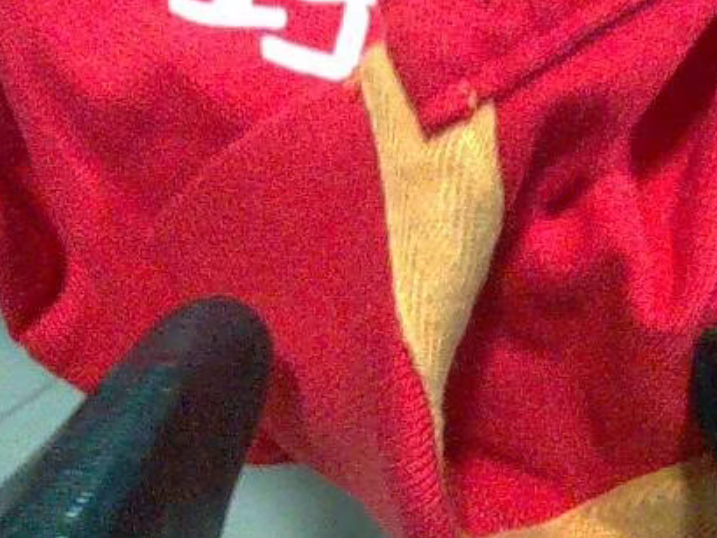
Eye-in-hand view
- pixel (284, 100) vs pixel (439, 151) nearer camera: pixel (439, 151)
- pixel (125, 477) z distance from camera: 6.4 cm
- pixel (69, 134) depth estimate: 12.9 cm
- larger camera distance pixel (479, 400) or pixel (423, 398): pixel (479, 400)
